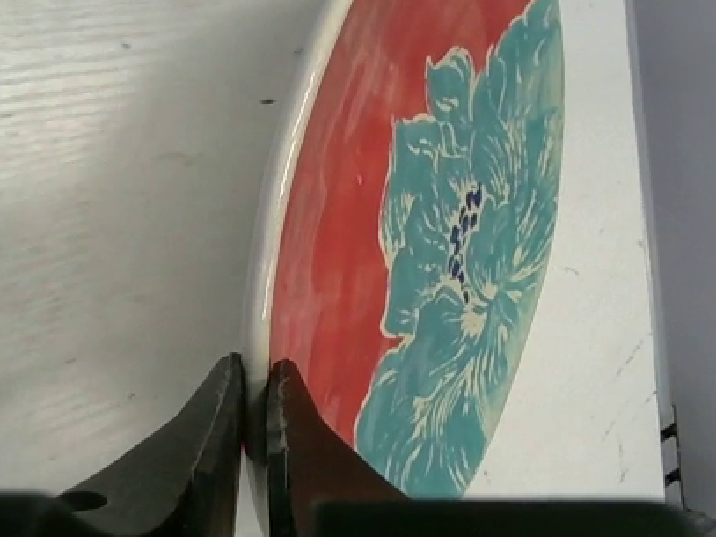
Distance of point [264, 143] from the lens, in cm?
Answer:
24
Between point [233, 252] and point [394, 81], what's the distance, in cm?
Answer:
9
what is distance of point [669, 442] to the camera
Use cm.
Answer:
43
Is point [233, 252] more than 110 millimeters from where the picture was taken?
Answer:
yes
